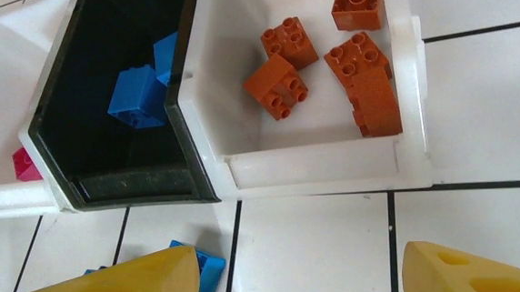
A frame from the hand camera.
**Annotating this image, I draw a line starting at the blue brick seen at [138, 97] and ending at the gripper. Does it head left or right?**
right

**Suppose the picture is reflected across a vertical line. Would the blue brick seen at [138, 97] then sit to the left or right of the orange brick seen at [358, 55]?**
right

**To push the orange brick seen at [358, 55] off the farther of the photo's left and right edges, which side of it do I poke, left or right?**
right

